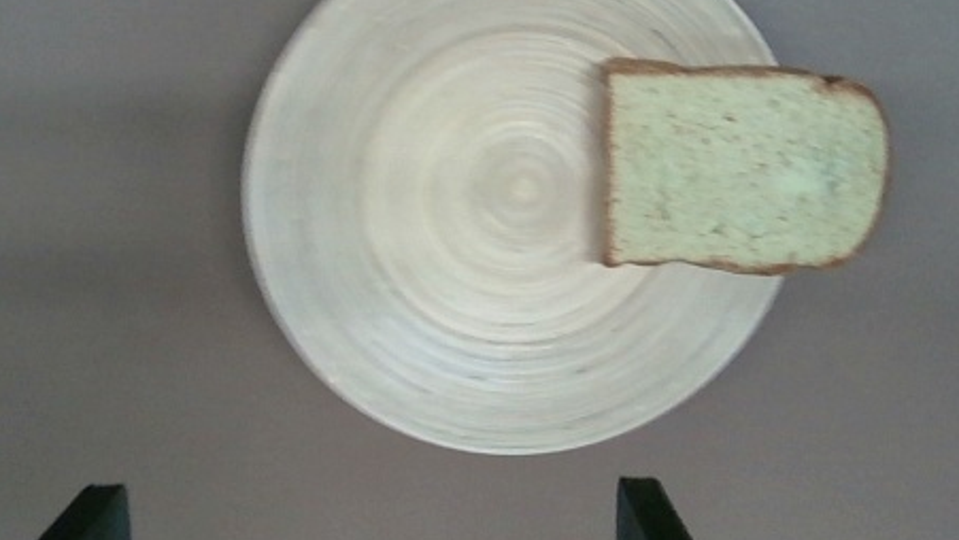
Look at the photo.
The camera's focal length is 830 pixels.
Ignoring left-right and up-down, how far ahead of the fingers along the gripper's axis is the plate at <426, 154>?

30.9 centimeters

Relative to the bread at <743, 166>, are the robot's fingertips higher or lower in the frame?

Lower

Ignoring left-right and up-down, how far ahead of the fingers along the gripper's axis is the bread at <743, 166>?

26.9 centimeters

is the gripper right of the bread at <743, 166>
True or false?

False

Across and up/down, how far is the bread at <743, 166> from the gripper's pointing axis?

17.3 centimeters right and 4.9 centimeters up

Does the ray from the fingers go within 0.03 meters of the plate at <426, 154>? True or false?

False

